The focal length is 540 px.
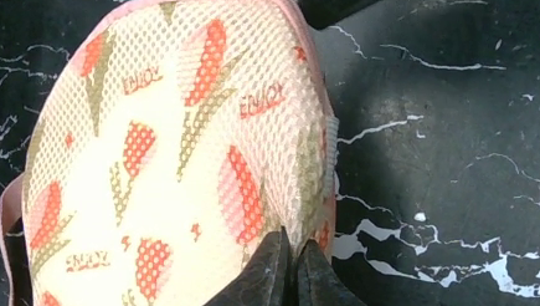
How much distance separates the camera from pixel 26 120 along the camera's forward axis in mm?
300

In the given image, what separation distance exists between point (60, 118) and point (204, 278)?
91 millimetres

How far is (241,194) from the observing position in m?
0.162

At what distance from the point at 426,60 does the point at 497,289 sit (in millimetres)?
101

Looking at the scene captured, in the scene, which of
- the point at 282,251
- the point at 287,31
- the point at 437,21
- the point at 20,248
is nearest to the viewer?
the point at 282,251

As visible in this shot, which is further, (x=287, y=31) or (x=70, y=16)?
(x=70, y=16)

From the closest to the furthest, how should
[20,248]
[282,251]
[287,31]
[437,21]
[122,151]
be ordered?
[282,251] < [287,31] < [122,151] < [437,21] < [20,248]

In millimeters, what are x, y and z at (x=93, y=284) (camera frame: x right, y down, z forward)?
(-64, 48, 197)

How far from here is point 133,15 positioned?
0.650ft

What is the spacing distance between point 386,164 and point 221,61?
0.094 metres

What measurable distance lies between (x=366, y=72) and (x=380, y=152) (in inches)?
1.43

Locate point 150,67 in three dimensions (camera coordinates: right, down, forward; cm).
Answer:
(-4.1, -3.0, 19.3)

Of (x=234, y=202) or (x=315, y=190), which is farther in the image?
(x=234, y=202)

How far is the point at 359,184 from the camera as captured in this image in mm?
235

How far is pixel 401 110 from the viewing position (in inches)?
9.16

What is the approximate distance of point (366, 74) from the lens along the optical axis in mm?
240

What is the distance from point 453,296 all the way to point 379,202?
0.050 meters

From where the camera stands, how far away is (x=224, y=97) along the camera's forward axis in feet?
0.559

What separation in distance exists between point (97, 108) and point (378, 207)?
0.121 meters

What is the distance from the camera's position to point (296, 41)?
0.529 feet

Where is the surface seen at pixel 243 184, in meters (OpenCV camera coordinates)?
(-0.007, 0.010, 0.161)

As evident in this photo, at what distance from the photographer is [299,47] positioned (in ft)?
0.523

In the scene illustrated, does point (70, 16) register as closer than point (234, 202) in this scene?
No
